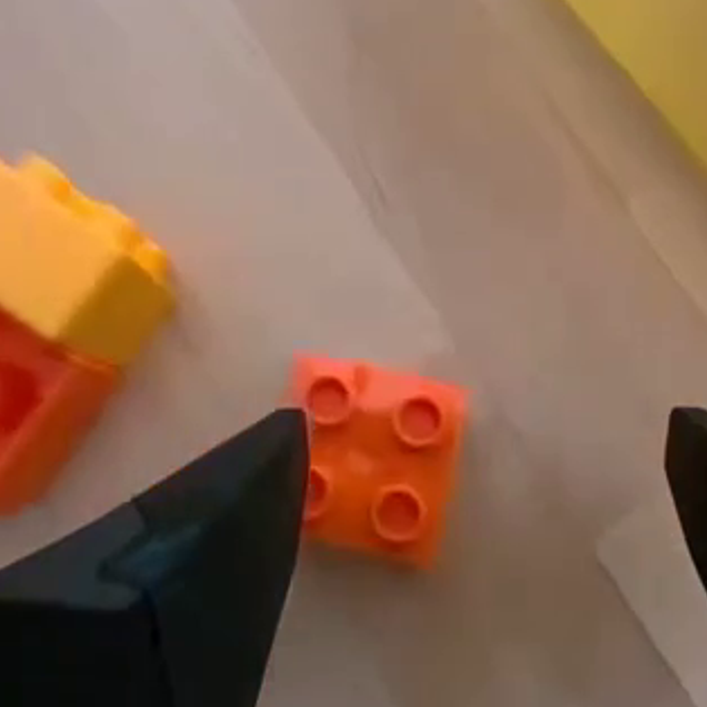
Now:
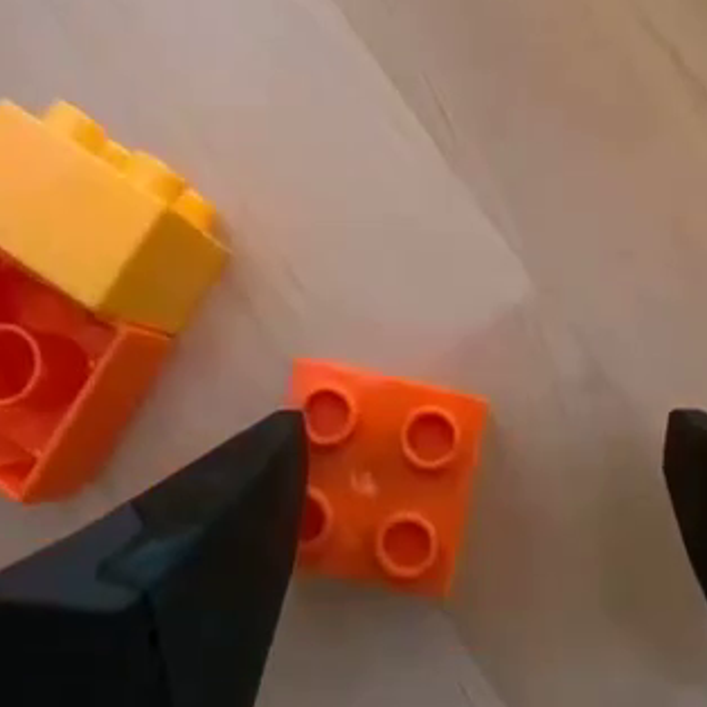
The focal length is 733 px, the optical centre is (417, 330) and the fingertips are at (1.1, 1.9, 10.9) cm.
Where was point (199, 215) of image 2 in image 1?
[152, 262]
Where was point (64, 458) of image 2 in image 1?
[11, 478]
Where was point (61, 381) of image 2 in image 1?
[13, 406]
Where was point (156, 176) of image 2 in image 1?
[116, 227]
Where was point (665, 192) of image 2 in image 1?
[565, 259]
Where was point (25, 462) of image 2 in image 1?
out of view
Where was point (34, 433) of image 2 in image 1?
out of view
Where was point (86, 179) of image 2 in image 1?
[53, 224]
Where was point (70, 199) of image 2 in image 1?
[36, 242]
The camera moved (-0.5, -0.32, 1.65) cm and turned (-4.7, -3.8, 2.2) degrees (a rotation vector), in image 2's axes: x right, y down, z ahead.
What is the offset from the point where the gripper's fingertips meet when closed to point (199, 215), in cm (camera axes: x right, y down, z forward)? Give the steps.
In image 1: (152, 262)
Lens distortion: small
With the camera's turn undone = (152, 262) rotated by (4.7, 3.8, -2.2) degrees = (200, 212)
Disparity in y = 212 − 215 = -3 px, too small to triangulate
Depth ≈ 12.6 cm
Right of the camera = (x − centre x) × depth / focal length = (199 − 417) × 12.6 / 733 = -3.7 cm
Down from the camera = (y − centre y) × depth / focal length = (215 − 330) × 12.6 / 733 = -2.0 cm
Offset = (right, down, depth) − fingertips = (-3.7, -2.0, 12.6) − (1.1, 1.9, 10.9) = (-4.8, -3.9, 1.7) cm
If I closed now, would that point be between the fingertips? no
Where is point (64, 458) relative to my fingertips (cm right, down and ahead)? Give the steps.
In image 1: (11, 478)
Lens distortion: small
With the camera's turn undone = (11, 478) rotated by (4.7, 3.8, -2.2) degrees = (82, 426)
Disparity in y = 426 − 458 = -32 px
Pixels from centre = 426 − 330 = 96 px
Depth = (focal length × move down − pixels from centre × move ahead) / disparity = (733 × (-0.32) − 96 × 1.65) / (-32) = (-234.56 − 158.4) / (-32) = -392.96 / (-32) = 12.3 cm
Right of the camera = (x − centre x) × depth / focal length = (64 − 417) × 12.3 / 733 = -5.9 cm
Down from the camera = (y − centre y) × depth / focal length = (458 − 330) × 12.3 / 733 = 2.1 cm
Offset = (right, down, depth) − fingertips = (-5.9, 2.1, 12.3) − (1.1, 1.9, 10.9) = (-7.0, 0.2, 1.4) cm
If I closed now, would that point be between the fingertips? no
